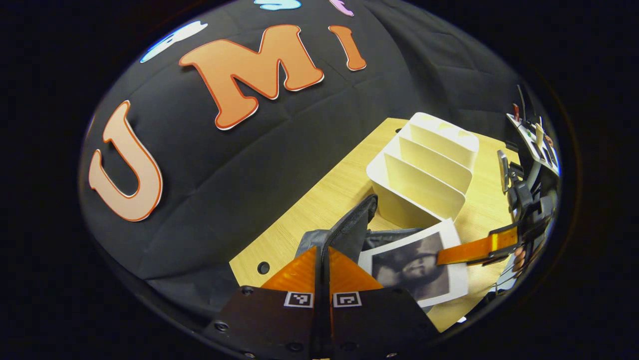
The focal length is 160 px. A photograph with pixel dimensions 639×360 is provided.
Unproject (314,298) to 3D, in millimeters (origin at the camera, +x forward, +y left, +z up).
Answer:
(63, 2, -68)

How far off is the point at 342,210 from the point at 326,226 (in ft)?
0.257

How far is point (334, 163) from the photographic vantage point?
2.154 ft

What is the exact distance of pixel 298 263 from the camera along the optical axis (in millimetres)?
105

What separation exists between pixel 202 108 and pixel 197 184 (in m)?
0.214

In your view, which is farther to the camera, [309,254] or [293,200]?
[293,200]

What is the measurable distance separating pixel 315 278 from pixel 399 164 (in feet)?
1.158

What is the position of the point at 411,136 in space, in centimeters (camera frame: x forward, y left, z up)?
(44.4, -31.2, 17.7)

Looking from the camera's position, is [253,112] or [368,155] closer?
[253,112]

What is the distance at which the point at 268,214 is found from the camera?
1.775 feet

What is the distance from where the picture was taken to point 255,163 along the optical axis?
42.1 cm

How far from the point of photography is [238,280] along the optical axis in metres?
0.442

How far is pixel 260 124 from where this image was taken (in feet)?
1.233

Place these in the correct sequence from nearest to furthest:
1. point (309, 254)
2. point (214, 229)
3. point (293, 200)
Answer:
point (309, 254), point (214, 229), point (293, 200)

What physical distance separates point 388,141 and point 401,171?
14.98 inches

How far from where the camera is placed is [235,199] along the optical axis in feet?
1.395

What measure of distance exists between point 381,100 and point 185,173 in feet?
2.944

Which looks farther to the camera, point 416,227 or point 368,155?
point 368,155

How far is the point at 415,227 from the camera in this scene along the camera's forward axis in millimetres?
328

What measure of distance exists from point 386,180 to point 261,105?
1.327 ft

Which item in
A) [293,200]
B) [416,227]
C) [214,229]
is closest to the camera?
[416,227]

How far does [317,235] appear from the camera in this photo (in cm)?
45.1

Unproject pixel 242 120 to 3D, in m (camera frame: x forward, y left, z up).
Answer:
(0.338, 0.187, 0.179)
